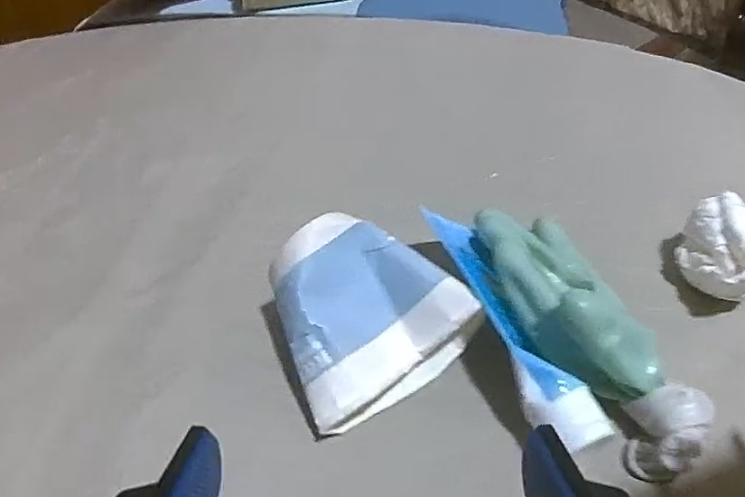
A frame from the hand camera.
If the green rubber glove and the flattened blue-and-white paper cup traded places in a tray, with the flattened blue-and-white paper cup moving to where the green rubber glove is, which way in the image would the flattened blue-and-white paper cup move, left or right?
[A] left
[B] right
B
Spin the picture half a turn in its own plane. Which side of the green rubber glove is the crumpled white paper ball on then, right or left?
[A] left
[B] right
A
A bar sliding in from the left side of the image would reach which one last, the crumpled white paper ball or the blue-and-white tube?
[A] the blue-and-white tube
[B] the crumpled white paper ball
B
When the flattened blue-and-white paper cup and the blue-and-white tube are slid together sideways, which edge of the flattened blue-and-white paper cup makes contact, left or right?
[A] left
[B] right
B
